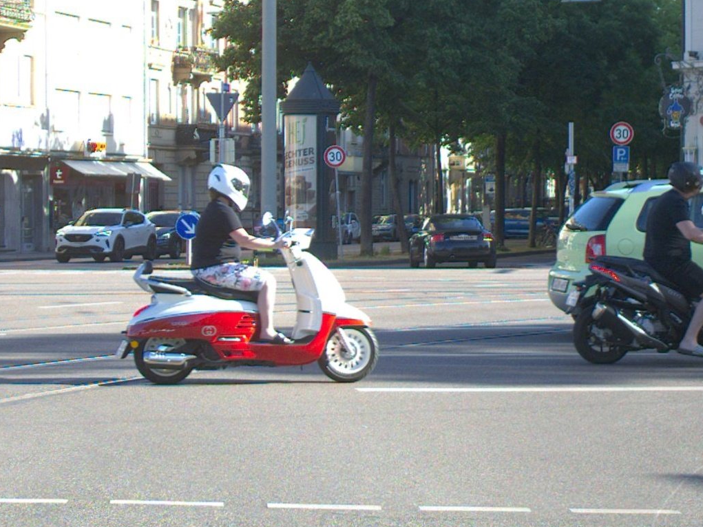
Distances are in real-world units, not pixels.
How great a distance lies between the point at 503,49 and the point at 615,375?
51353 mm

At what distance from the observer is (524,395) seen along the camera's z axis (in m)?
16.8

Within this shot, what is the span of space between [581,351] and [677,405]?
11.2ft

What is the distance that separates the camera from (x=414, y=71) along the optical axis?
68.5 m

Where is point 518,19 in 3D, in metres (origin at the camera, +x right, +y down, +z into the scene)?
(4.92, -7.13, 69.50)

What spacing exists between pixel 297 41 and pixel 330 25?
6434mm

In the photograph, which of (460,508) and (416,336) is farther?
(416,336)

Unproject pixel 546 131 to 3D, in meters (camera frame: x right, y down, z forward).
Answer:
(6.57, -4.42, 79.72)

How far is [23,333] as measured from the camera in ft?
76.6

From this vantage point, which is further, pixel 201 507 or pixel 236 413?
pixel 236 413

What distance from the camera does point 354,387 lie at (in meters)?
17.3

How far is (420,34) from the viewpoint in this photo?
71439 mm

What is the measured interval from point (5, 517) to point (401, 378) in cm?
780

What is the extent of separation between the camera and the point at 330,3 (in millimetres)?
67441

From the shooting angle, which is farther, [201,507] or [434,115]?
[434,115]

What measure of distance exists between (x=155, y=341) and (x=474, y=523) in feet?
22.1

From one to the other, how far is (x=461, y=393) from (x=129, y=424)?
3.25 meters

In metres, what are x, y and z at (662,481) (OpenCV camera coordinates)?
(1.60, 1.12, 12.24)

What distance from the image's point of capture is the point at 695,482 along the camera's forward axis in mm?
12180

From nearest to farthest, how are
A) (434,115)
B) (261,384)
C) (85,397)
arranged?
(85,397) → (261,384) → (434,115)

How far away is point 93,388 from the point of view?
1691cm

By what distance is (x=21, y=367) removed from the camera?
18910 millimetres

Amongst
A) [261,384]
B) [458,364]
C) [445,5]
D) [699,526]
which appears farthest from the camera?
[445,5]
